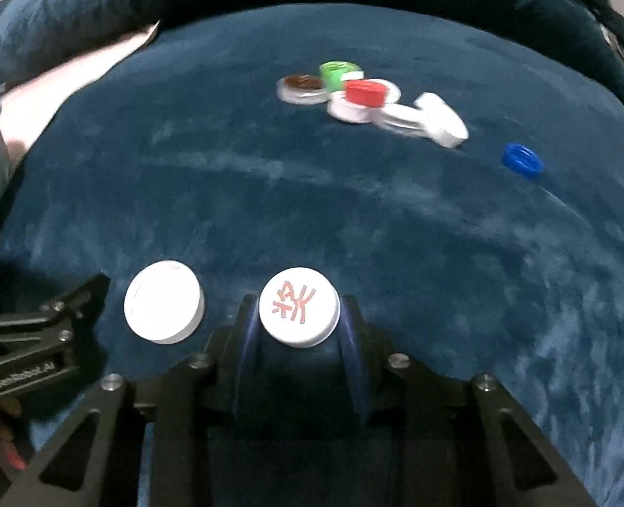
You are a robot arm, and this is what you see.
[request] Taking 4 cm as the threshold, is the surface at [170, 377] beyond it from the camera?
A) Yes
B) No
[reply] A) Yes
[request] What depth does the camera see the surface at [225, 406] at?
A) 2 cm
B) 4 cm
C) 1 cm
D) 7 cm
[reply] D) 7 cm
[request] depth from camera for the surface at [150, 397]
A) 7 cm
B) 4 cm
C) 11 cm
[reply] A) 7 cm
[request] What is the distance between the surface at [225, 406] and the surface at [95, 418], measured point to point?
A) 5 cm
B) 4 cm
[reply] B) 4 cm
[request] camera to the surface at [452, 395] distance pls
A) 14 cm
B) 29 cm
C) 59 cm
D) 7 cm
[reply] D) 7 cm
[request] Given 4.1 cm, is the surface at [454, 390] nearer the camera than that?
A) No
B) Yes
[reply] A) No
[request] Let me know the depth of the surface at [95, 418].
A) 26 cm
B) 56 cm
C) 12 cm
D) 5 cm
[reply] D) 5 cm
